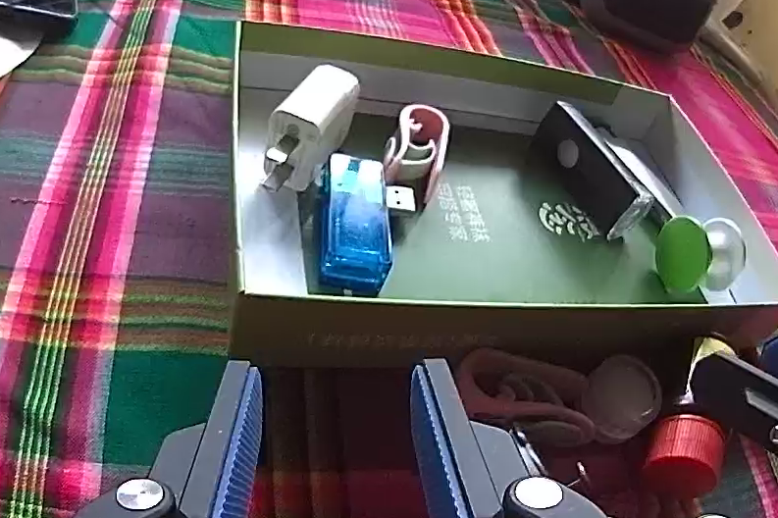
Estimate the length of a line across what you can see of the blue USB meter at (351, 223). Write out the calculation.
True size ≈ 2.3 cm
Opposite edges: (321, 222), (389, 225)
Size in the image = √((389 - 321)² + (225 - 222)²) = 68 px
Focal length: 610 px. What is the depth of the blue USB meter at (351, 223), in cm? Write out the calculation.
Distance from the camera = focal length × true size / size in the image = 610 × 2.3 / 68 = 20.6 cm
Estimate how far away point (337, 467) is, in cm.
16.1
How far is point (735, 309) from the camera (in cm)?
19.2
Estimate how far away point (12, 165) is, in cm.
21.1
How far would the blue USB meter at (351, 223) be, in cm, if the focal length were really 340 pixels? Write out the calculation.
Distance from the camera = focal length × true size / size in the image = 340 × 2.3 / 68 = 11.5 cm
